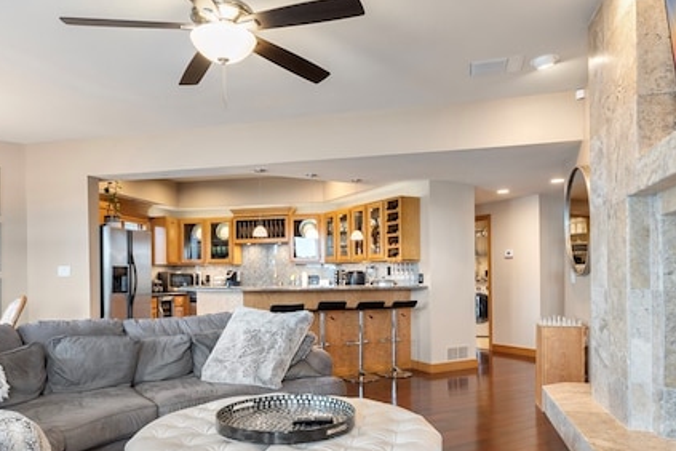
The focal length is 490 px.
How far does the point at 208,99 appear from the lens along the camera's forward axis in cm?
449

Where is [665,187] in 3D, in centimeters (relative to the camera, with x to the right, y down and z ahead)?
(146, -16, 228)

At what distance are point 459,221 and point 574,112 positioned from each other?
2221 millimetres

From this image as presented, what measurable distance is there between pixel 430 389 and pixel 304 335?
7.12ft

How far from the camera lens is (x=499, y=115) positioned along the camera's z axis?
4.62 meters

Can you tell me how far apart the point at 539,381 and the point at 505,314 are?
3502 mm

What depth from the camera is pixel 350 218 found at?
7.55 metres

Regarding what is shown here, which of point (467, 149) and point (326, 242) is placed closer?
point (467, 149)

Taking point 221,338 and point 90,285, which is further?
point 90,285

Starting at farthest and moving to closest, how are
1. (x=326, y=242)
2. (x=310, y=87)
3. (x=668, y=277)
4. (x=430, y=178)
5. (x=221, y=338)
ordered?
(x=326, y=242), (x=430, y=178), (x=310, y=87), (x=221, y=338), (x=668, y=277)

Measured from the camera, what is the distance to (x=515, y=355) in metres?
7.08

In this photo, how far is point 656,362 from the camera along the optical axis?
2347mm

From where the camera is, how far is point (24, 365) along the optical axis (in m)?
2.76

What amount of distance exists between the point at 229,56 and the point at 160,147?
3254 millimetres

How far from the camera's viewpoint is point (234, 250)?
345 inches

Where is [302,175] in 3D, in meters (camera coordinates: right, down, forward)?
(-0.42, -0.57, 5.82)

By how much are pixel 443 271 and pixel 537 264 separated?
170cm

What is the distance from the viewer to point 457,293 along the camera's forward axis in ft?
20.6

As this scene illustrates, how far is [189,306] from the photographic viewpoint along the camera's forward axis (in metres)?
8.63

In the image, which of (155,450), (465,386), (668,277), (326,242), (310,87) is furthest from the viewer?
(326,242)

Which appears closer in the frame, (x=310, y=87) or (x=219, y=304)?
(x=310, y=87)

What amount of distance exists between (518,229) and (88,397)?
249 inches

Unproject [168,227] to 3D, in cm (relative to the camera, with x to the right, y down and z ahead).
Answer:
(-311, 6, 891)
